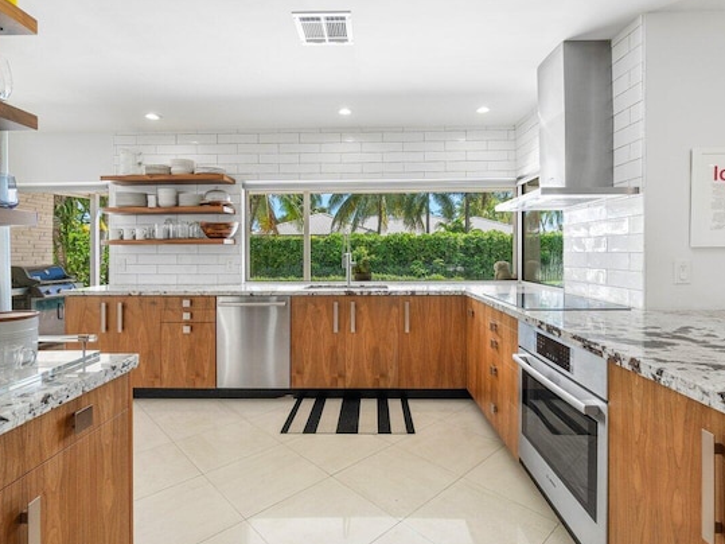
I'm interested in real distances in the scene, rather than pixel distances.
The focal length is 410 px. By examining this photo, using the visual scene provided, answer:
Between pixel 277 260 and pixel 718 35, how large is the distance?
365 centimetres

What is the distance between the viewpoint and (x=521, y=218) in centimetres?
404

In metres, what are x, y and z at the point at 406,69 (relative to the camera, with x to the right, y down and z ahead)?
(0.30, -1.38, 2.81)

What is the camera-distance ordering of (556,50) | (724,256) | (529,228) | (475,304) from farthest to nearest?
(529,228)
(475,304)
(556,50)
(724,256)

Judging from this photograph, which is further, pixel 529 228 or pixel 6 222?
pixel 529 228

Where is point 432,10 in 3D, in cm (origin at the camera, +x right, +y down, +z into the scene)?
(36, -135, 213)

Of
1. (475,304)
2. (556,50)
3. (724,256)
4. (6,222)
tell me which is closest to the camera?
(6,222)

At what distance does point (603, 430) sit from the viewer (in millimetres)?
1422

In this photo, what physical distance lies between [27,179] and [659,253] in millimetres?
5421

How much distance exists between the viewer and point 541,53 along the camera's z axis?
2.55 metres

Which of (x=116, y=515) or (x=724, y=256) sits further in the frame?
(x=724, y=256)

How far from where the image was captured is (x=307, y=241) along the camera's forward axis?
4269mm

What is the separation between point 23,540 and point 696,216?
2.81 m

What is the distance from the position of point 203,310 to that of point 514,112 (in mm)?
3170

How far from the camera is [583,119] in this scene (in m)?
2.41

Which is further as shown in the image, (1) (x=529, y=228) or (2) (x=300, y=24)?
(1) (x=529, y=228)

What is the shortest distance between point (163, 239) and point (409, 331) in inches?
96.5

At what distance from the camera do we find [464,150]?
4.01 m

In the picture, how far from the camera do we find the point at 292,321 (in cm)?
347

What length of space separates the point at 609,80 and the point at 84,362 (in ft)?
9.45

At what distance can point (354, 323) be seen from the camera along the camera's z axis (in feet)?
11.3

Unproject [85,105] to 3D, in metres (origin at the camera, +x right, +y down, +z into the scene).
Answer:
(-2.32, -1.39, 3.50)

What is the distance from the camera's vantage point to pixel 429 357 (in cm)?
343
